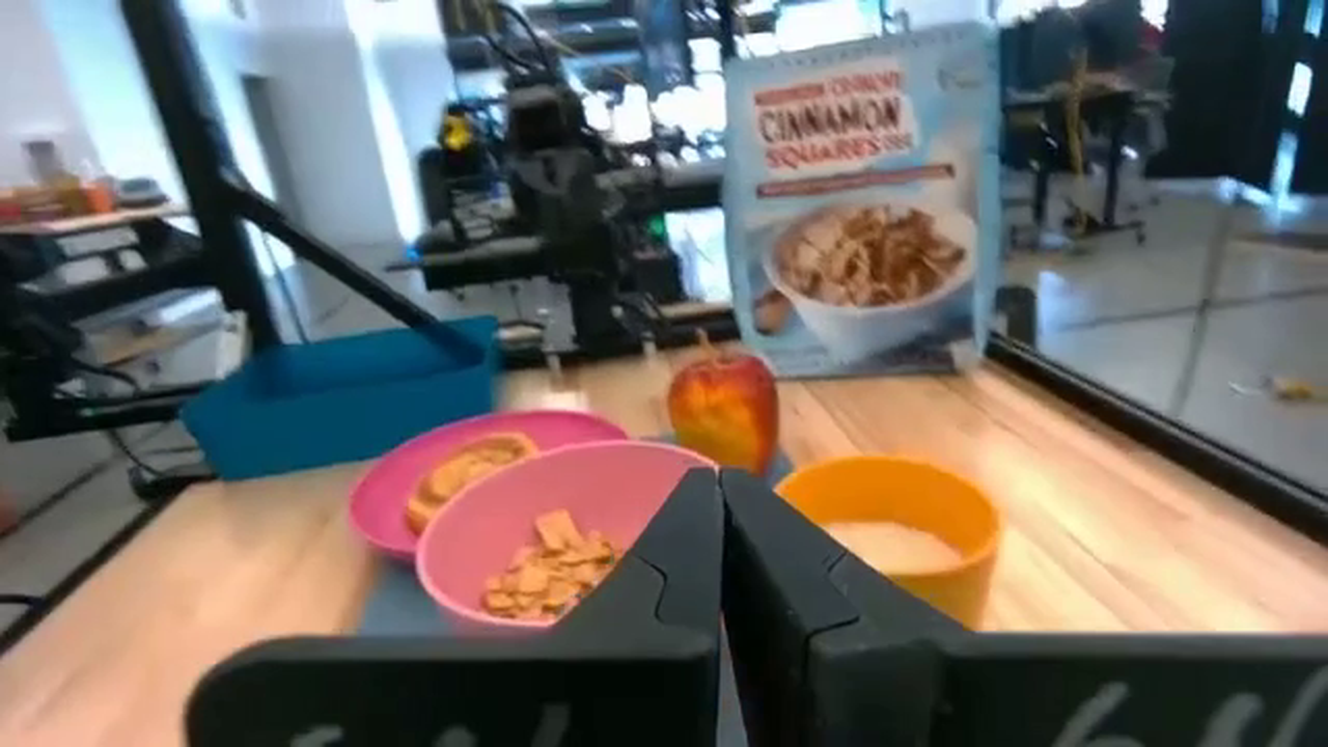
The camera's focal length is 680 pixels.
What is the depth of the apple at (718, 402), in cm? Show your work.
Real span ≈ 7.5 cm
Edge pixels: (671, 383), (776, 426)
Span in pixels = sqrt((776 - 671)^2 + (426 - 383)^2) = 113 px
Depth = focal length * real span / span in pixels = 680 * 7.5 / 113 = 45.1 cm
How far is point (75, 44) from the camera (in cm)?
302.2
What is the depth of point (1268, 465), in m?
0.392
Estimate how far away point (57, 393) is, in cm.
70.7
